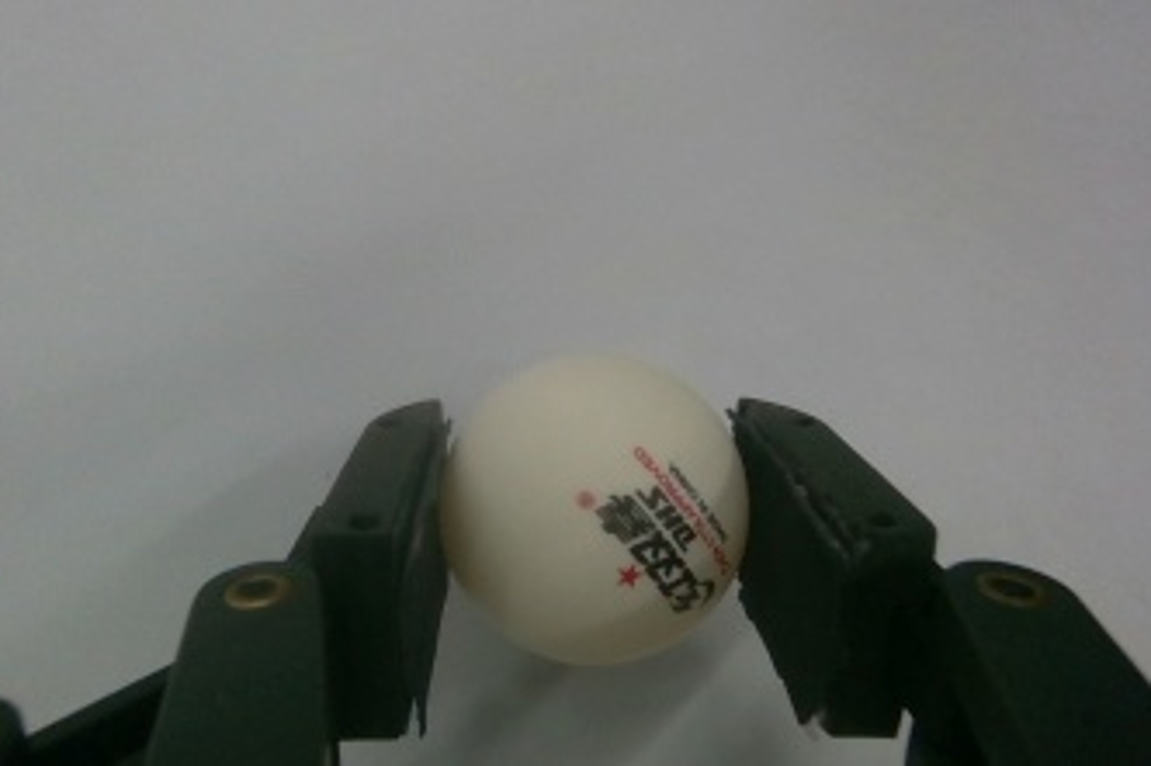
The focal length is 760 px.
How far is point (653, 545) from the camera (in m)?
0.07
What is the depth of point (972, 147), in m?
0.20
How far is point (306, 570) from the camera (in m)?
0.07
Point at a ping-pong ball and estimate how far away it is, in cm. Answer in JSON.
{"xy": [594, 480], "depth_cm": 7.2}
